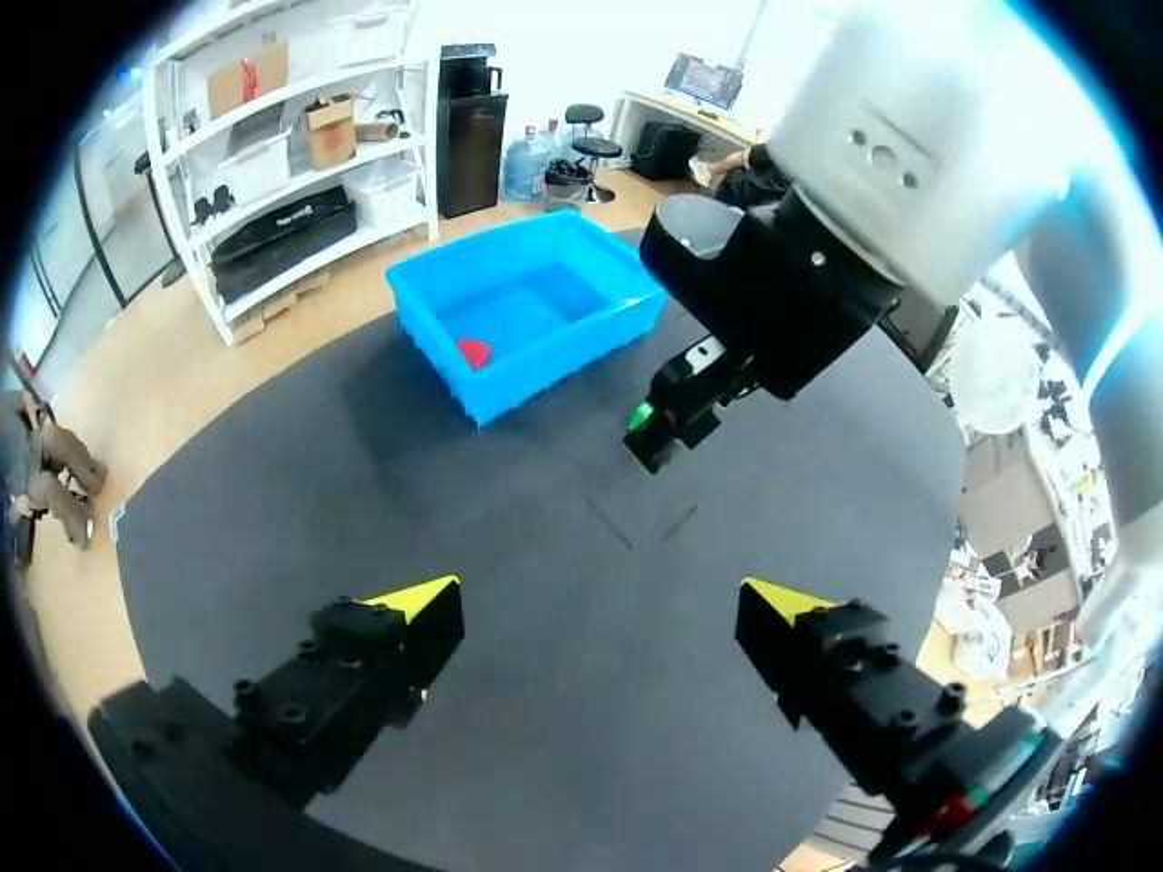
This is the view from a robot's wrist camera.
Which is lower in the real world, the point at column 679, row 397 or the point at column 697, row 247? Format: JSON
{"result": "point at column 679, row 397"}
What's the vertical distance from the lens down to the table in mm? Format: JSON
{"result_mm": 271}
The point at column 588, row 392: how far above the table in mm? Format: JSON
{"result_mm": 0}
